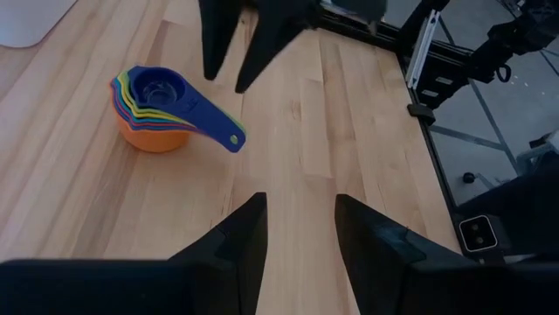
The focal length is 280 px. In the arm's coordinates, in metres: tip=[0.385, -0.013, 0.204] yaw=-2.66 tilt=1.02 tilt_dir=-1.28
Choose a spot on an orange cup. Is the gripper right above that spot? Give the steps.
Orange cup: at (155, 141)
Where the gripper would land: (226, 305)
Offset right in the picture ≈ -0.099 m
Offset up in the picture ≈ 0.147 m
Picture right, in the arm's axes = (cos(yaw), sin(yaw)) = (cos(-2.66), sin(-2.66)) = (-0.886, -0.463)
Picture up, in the arm's axes = (-sin(yaw), cos(yaw)) = (0.463, -0.886)
Move = offset right × picture right + offset up × picture up = -0.099 × (-0.886, -0.463) + 0.147 × (0.463, -0.886) = (0.156, -0.084) m
Goal = tip + move = (0.385, -0.013) + (0.156, -0.084) = (0.541, -0.097) m
Distance to move = √(0.156² + (-0.084)²) = 0.177 m
Lined up (within 0.02 m)? 0.177 ≥ 0.02, so no
